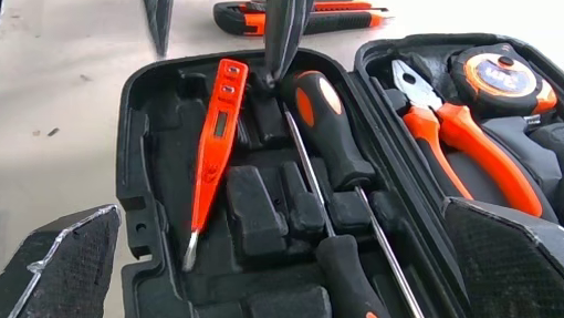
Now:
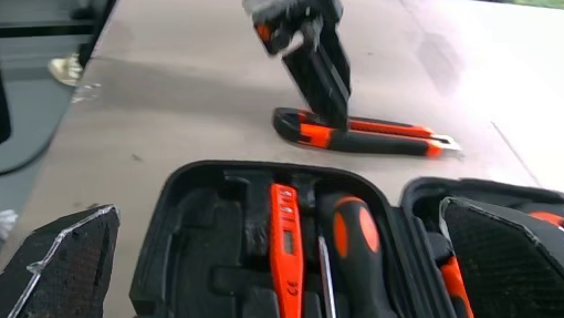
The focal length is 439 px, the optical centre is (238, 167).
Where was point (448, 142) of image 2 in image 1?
[387, 10]
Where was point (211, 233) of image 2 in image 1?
[180, 130]
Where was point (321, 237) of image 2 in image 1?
[287, 112]
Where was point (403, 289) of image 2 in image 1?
[371, 142]
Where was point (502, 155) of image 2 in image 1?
[439, 12]
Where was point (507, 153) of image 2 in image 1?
[443, 10]
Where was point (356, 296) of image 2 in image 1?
[331, 156]
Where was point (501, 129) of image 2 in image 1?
out of view
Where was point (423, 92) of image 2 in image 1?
out of view
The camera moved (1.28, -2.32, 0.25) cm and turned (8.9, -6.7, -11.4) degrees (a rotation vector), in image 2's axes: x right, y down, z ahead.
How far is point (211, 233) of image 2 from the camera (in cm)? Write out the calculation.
Match in image 1: (180, 130)
Lens distortion: small
Without the rotation = (180, 130) rotated by (-8.9, 6.7, 11.4) degrees = (233, 192)
Shift in y = 192 - 233 = -41 px
Pixels from centre = 192 - 167 = 25 px
Depth = (focal length * move down - pixels from centre * move ahead) / shift = (439 * (-2.32) - 25 * 0.25) / (-41) = (-1018.48 - 6.25) / (-41) = -1024.73 / (-41) = 25.0 cm
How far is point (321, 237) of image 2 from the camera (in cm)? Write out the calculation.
Match in image 1: (287, 112)
Lens distortion: small
Without the rotation = (287, 112) rotated by (-8.9, 6.7, 11.4) degrees = (343, 196)
Shift in y = 196 - 237 = -41 px
Pixels from centre = 196 - 167 = 29 px
Depth = (focal length * move down - pixels from centre * move ahead) / shift = (439 * (-2.32) - 29 * 0.25) / (-41) = (-1018.48 - 7.25) / (-41) = -1025.73 / (-41) = 25.0 cm
